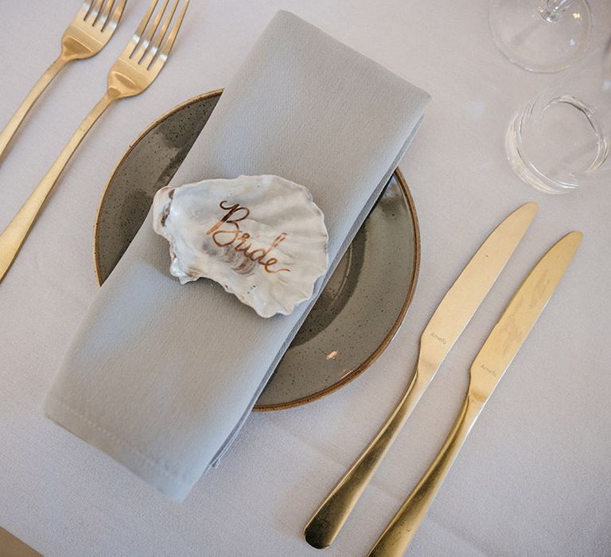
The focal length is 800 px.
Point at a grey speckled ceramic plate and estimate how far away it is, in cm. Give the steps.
Pixel: (340, 303)
Endpoints: (120, 162), (395, 332)
Span in the image = √((395 - 120)² + (332 - 162)²) = 323 px
Real span ≈ 18.5 cm
Distance = focal length × real span / span in the image = 800 × 18.5 / 323 = 45.8 cm
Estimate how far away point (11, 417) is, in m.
0.463
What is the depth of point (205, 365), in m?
0.409
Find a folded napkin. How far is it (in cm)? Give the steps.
Pixel: (196, 330)
Endpoints: (113, 457), (352, 52)
Span in the image = √((352 - 113)² + (457 - 52)²) = 470 px
Real span ≈ 24.6 cm
Distance = focal length × real span / span in the image = 800 × 24.6 / 470 = 41.9 cm
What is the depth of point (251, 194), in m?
0.411
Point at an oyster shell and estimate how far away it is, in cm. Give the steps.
Pixel: (245, 239)
Endpoints: (153, 207), (326, 266)
Span in the image = √((326 - 153)² + (266 - 207)²) = 183 px
Real span ≈ 9.4 cm
Distance = focal length × real span / span in the image = 800 × 9.4 / 183 = 41.1 cm
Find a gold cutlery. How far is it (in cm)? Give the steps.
Pixel: (423, 370)
Endpoints: (313, 547), (528, 203)
Span in the image = √((528 - 313)² + (547 - 203)²) = 406 px
Real span ≈ 23.8 cm
Distance = focal length × real span / span in the image = 800 × 23.8 / 406 = 46.9 cm
